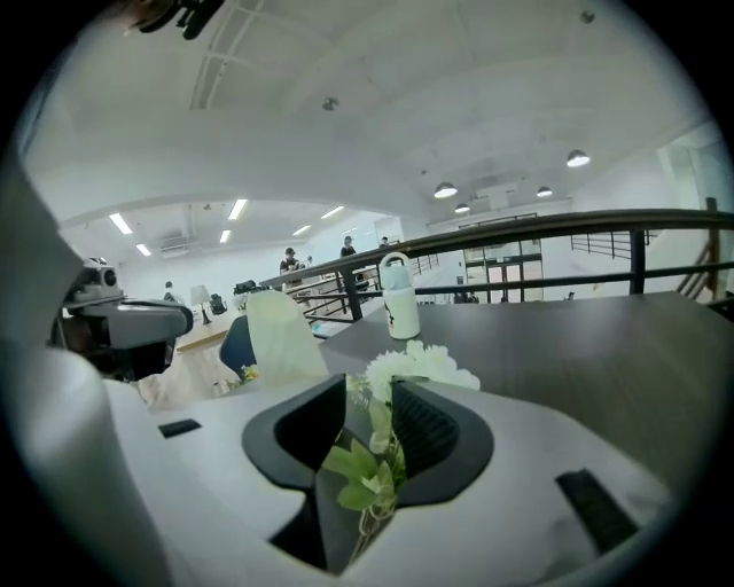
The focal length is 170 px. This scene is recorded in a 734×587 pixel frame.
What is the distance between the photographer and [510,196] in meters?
4.74

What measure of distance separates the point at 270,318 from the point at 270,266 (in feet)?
24.25

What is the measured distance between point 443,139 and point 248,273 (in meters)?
7.64

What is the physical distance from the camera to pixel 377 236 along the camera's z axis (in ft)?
18.38

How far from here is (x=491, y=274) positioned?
6.72m

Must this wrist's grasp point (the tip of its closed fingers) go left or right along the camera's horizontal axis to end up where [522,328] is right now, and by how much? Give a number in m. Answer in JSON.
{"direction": "right", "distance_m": 0.391}

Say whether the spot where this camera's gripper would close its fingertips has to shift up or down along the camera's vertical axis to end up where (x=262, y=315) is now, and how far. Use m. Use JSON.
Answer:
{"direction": "up", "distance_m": 0.027}

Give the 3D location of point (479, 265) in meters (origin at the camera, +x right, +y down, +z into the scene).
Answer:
(5.002, -1.076, 7.022)

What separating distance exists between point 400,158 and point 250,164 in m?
3.45

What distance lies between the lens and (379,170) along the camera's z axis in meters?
3.79

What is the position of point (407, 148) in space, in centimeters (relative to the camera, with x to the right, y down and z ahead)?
(90.3, -329.4, 335.2)

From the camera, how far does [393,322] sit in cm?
44.2

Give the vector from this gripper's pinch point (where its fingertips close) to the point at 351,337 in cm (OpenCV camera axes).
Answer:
(-4.9, 10.2, 43.3)

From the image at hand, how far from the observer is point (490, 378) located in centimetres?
24.4

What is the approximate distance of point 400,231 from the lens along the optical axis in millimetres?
5222

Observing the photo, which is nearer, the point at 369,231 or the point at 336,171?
the point at 336,171

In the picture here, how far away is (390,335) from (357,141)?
408.9 cm

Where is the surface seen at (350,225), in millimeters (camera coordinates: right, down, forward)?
(-655, -2246, 5856)

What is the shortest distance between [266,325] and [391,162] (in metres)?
4.95

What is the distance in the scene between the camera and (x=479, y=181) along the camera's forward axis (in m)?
4.76

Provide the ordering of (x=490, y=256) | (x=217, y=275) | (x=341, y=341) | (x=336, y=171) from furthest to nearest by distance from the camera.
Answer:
(x=490, y=256), (x=217, y=275), (x=336, y=171), (x=341, y=341)

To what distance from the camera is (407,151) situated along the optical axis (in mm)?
3456

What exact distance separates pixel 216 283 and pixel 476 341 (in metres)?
7.60

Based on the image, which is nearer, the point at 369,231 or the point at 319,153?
the point at 319,153

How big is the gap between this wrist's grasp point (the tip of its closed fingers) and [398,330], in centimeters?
35.1

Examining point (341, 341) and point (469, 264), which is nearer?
point (341, 341)

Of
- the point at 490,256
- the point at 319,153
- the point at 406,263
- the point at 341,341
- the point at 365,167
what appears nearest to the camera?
the point at 406,263
